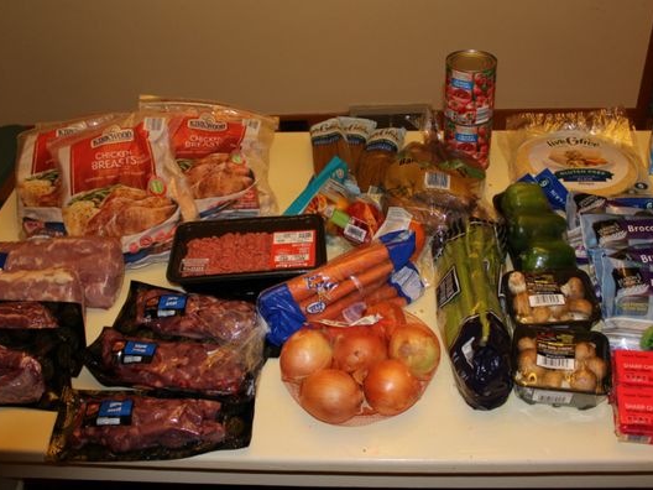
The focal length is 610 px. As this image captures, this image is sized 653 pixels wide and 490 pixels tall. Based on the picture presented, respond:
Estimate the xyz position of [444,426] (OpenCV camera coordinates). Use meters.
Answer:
(0.18, 0.27, 0.90)

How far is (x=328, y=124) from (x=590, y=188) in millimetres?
603

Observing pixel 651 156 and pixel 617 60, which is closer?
pixel 651 156

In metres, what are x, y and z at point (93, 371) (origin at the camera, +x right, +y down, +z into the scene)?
(-0.37, 0.20, 1.00)

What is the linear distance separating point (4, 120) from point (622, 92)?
3.05m

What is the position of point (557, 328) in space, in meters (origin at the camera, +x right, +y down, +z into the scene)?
(0.36, 0.13, 0.94)

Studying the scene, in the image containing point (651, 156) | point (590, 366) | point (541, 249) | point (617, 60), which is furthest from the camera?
point (617, 60)

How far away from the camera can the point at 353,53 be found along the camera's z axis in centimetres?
277

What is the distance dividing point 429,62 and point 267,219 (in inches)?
73.0

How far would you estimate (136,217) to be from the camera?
124 cm

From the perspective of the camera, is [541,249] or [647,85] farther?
[647,85]

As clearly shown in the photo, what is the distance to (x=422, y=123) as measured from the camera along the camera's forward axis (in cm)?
153

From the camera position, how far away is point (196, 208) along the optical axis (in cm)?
130

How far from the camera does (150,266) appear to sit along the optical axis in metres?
1.25

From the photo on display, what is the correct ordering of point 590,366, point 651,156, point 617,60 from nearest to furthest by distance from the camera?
point 590,366
point 651,156
point 617,60

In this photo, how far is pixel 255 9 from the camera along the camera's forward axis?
2.65 meters

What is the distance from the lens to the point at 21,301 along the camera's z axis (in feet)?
3.54

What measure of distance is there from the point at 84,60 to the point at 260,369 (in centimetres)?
235

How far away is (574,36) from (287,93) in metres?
1.34

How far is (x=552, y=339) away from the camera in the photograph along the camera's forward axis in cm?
91

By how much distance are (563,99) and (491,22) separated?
0.56 metres

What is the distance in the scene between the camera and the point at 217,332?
1.03 metres

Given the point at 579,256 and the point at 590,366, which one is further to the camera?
the point at 579,256
